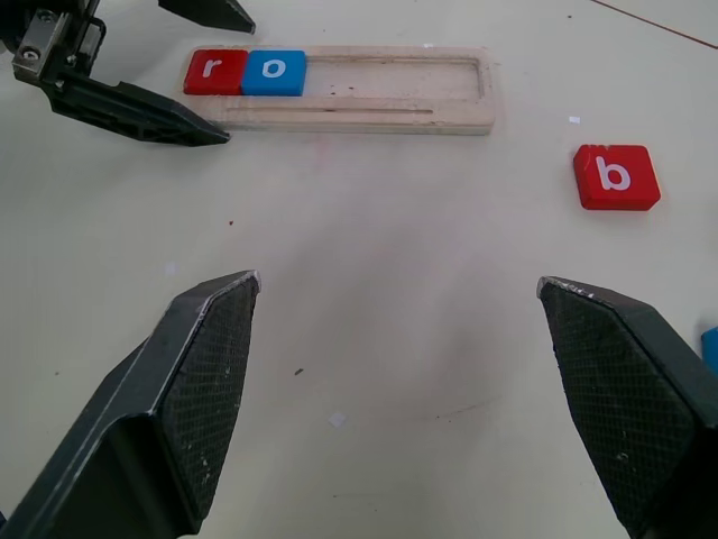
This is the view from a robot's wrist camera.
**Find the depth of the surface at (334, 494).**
roughly 135 millimeters

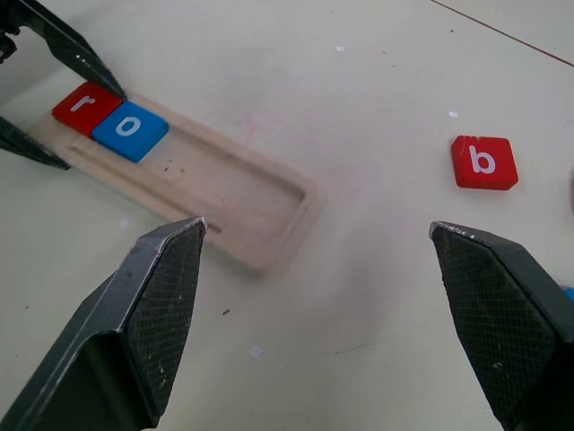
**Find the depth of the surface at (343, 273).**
roughly 173 millimeters

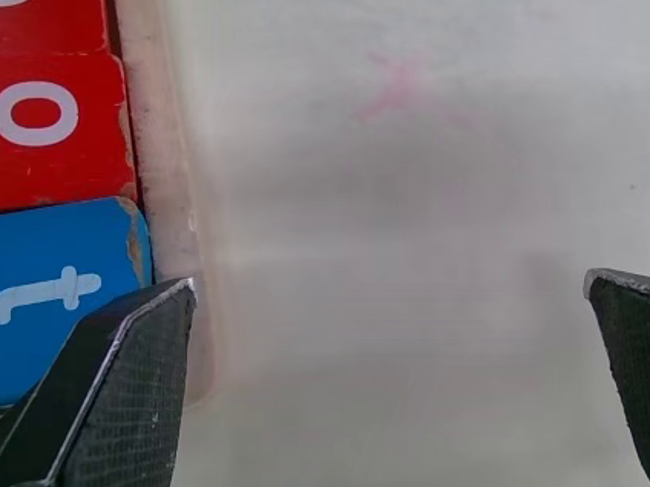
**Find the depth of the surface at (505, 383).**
roughly 116 millimeters

